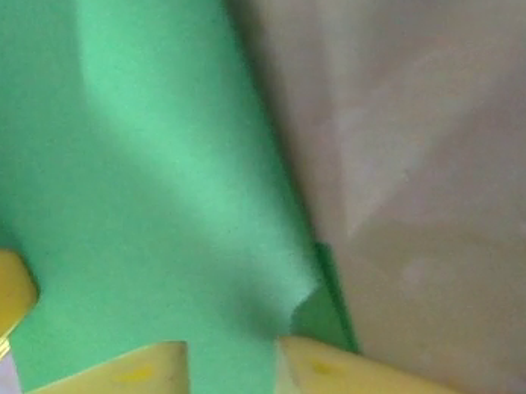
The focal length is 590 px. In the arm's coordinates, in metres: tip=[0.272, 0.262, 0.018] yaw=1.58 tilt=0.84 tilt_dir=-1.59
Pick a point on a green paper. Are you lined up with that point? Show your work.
Green paper: at (129, 164)
Going straight down, the gripper lands at: (257, 348)
Gap right in the image ≈ -0.030 m
Gap up in the image ≈ 0.024 m
Image right, in the arm's axes = (cos(yaw), sin(yaw)) = (cos(1.58), sin(1.58)) = (-0.009, 1.000)
Image up, in the arm's axes = (-sin(yaw), cos(yaw)) = (-1.000, -0.009)
Move = gap right · image right + gap up · image up = -0.030 · (-0.009, 1.000) + 0.024 · (-1.000, -0.009) = (-0.024, -0.030) m
Target = tip + move = (0.272, 0.262) + (-0.024, -0.030) = (0.248, 0.232) m
Distance to move = √((-0.024)² + (-0.030)²) = 0.038 m
Lined up (within 0.02 m)? 0.038 ≥ 0.02, so no
